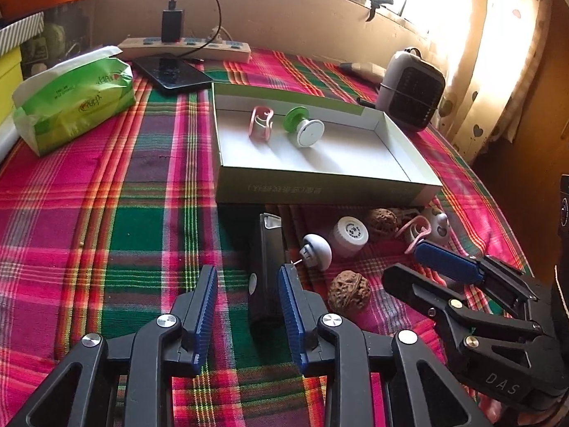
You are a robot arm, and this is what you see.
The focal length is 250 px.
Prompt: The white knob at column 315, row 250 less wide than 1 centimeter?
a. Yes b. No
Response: b. No

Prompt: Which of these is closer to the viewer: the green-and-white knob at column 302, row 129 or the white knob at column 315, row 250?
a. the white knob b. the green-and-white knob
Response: a. the white knob

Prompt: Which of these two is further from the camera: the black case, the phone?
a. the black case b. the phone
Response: b. the phone

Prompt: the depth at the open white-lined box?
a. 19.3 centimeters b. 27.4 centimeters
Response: a. 19.3 centimeters

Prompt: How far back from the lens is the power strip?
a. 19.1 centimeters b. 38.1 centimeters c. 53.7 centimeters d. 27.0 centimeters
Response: b. 38.1 centimeters

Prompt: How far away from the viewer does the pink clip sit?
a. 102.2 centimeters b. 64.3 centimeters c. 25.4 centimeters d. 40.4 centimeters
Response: c. 25.4 centimeters

